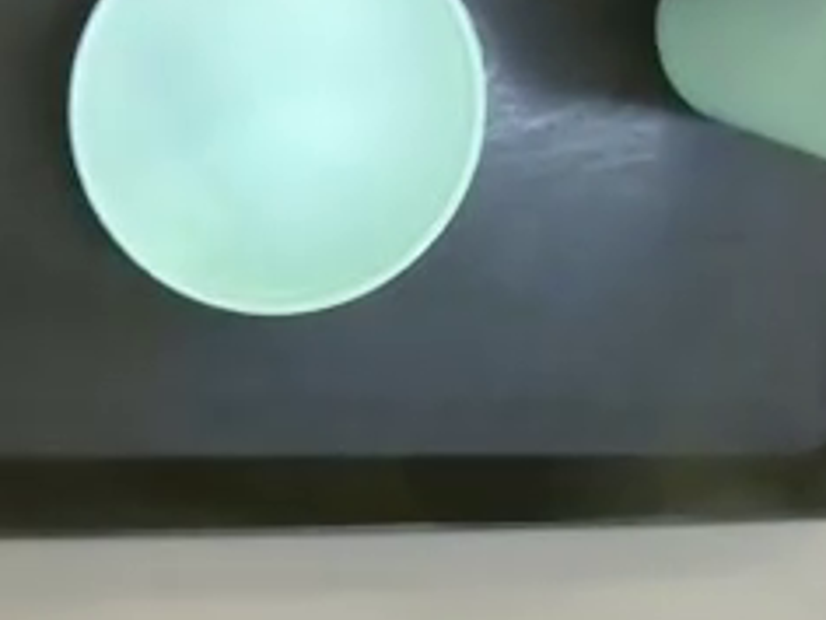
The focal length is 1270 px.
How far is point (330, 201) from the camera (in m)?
0.380
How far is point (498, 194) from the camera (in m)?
0.443
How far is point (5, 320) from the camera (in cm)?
40.0
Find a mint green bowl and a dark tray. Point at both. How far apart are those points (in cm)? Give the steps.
Mint green bowl: pixel (278, 71), depth ≈ 36.7 cm
Dark tray: pixel (666, 317), depth ≈ 48.9 cm
Offset across the image ≈ 15.8 cm
Depth offset = 48.9 − 36.7 = 12.2 cm
Straight-line distance = √(offset across the image² + depth offset²) = √(15.8² + 12.2²) = 20.0 cm
